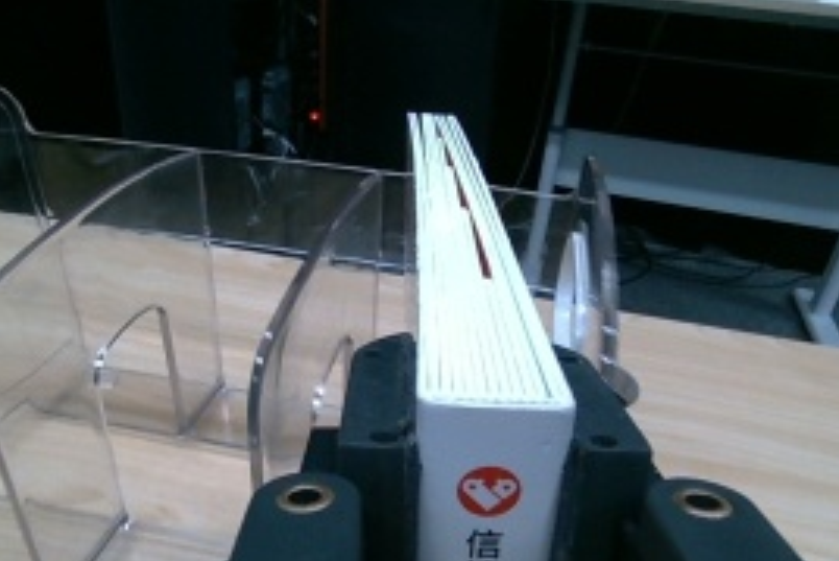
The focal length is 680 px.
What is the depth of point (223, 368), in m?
0.36
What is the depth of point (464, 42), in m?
1.33
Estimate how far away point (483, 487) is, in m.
0.08
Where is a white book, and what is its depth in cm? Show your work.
Position in the image: (496, 405)
Edge pixels: (419, 432), (572, 433)
Size in pixels = sqrt((572 - 419)**2 + (433 - 432)**2) = 153 px
Actual size ~ 1.7 cm
Depth = focal length * actual size / size in pixels = 680 * 1.7 / 153 = 7.6 cm
